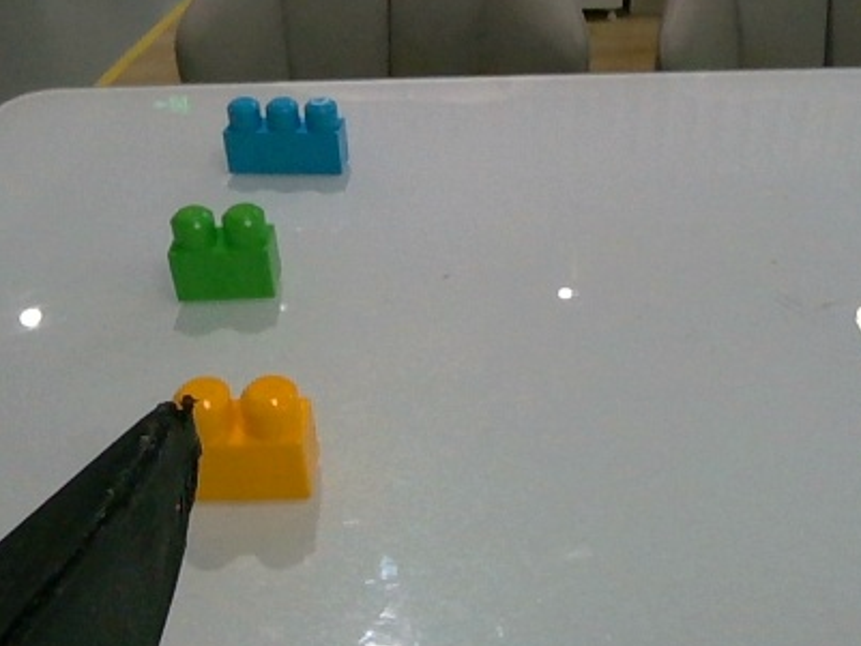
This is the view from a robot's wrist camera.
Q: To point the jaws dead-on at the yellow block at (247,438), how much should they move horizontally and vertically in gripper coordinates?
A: left by 9.9 centimetres, down by 21.9 centimetres
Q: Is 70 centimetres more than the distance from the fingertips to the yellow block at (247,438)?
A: yes
